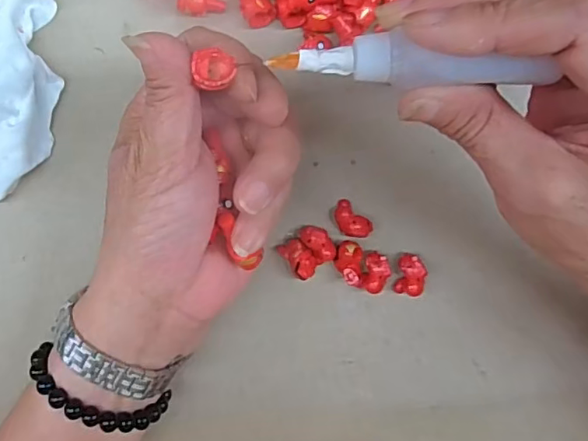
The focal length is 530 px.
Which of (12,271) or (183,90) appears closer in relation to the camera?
(183,90)

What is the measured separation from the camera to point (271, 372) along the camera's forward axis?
11.64 inches

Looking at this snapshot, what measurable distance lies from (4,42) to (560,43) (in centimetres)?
23.6

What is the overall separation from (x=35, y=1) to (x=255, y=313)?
20.8 centimetres

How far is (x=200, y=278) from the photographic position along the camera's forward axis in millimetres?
218

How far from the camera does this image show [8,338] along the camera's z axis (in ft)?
0.870

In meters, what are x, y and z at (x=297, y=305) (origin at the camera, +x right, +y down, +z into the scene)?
(-0.002, 0.043, 0.294)

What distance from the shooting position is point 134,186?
0.198 m

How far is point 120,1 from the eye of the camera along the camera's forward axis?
271 millimetres

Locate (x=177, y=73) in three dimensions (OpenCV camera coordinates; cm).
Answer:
(-4.4, -5.5, 18.5)

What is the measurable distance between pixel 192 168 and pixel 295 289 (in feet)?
0.379

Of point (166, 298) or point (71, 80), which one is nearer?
point (166, 298)

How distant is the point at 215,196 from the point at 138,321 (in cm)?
6.0

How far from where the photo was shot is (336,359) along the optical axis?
29.7cm

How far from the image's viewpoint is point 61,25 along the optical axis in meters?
0.259

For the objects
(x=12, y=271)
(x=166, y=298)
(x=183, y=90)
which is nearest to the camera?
(x=183, y=90)

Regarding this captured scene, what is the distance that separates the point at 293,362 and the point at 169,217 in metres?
0.133

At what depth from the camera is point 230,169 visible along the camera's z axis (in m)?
0.221

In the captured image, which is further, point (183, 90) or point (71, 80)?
point (71, 80)

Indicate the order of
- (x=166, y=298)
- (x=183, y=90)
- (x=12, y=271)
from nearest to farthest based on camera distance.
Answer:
(x=183, y=90) → (x=166, y=298) → (x=12, y=271)

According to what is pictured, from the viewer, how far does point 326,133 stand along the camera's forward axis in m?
0.290

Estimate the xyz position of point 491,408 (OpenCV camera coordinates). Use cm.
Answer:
(9.5, 9.3, 31.6)

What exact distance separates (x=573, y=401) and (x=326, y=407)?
12.6 cm
